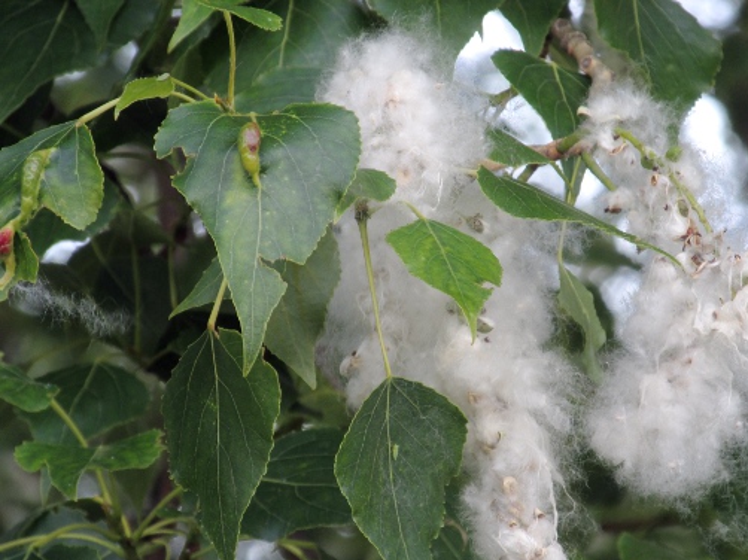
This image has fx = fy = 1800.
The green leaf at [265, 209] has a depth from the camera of 48 centimetres.
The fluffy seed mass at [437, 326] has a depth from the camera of 56 centimetres.
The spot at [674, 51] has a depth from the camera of 63 centimetres.
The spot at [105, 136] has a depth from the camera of 67 centimetres.
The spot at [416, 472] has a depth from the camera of 52 centimetres.
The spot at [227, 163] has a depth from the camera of 49 centimetres.
